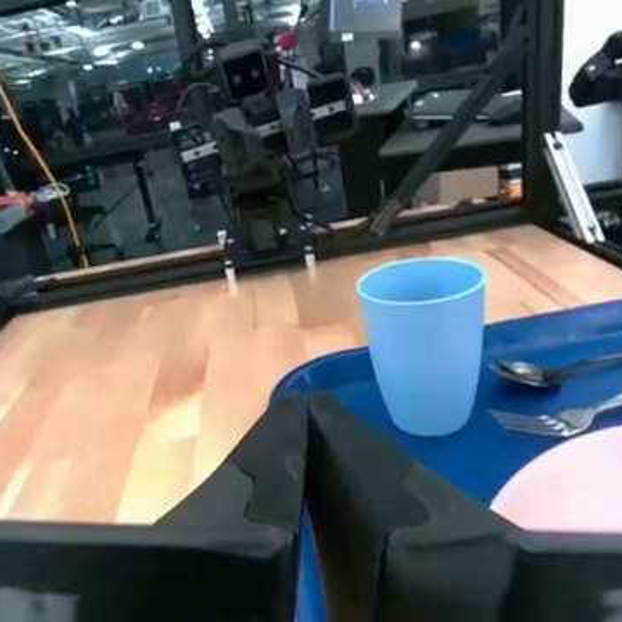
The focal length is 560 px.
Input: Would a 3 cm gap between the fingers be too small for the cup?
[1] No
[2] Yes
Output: 2
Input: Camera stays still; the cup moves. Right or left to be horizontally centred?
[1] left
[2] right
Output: 1
